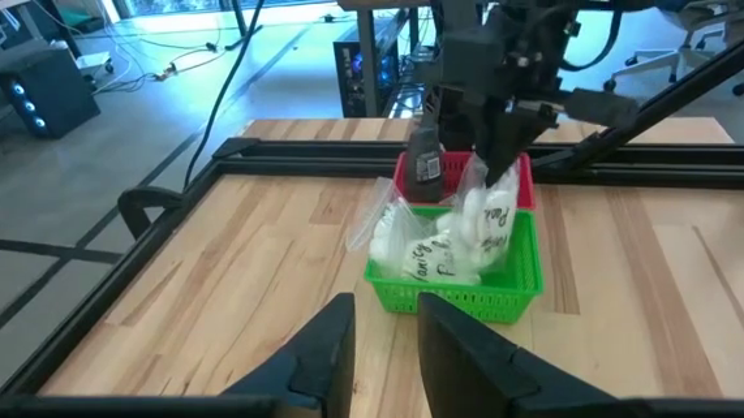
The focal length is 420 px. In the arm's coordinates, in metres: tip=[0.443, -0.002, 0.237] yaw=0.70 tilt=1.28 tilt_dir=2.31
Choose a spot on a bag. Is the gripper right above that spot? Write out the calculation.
Bag: pixel (493, 220)
Going straight down, the gripper lands: below the image
Offset right in the image ~ 0.094 m
Offset up in the image ~ 0.236 m
Image right, in the arm's axes = (cos(yaw), sin(yaw)) = (cos(0.70), sin(0.70)) = (0.765, 0.644)
Image up, in the arm's axes = (-sin(yaw), cos(yaw)) = (-0.644, 0.765)
Move = offset right * image right + offset up * image up = 0.094 * (0.765, 0.644) + 0.236 * (-0.644, 0.765) = (-0.080, 0.241) m
Goal = tip + move = (0.443, -0.002) + (-0.080, 0.241) = (0.363, 0.239) m
Length of the move = sqrt((-0.080)**2 + 0.241**2) = 0.254 m
Lined up (within 0.02 m)? 0.254 >= 0.02, so no
